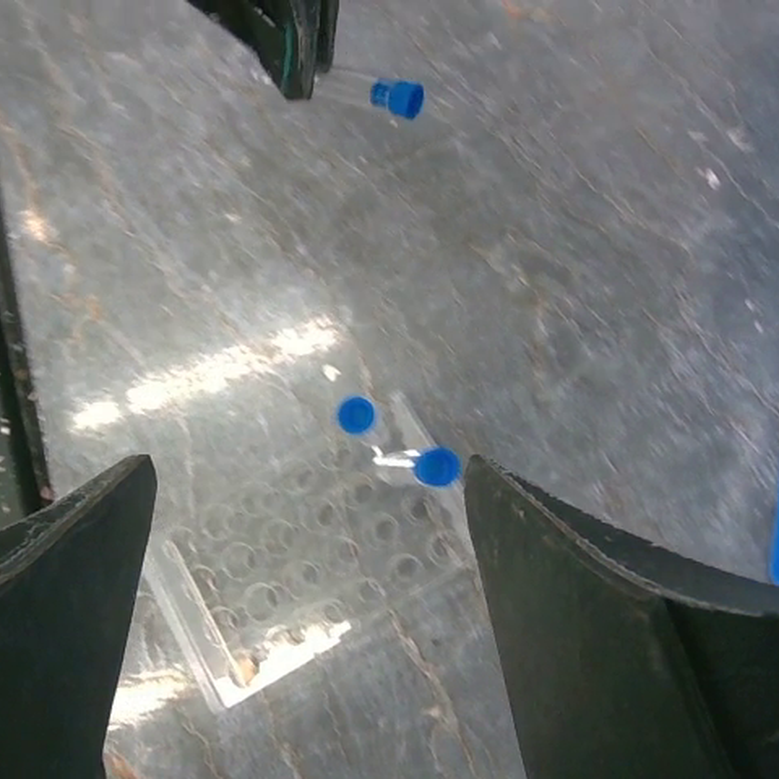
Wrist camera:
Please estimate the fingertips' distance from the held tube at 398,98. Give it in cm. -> ~16.2 centimetres
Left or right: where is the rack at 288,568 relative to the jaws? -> left
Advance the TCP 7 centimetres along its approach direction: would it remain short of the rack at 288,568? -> no
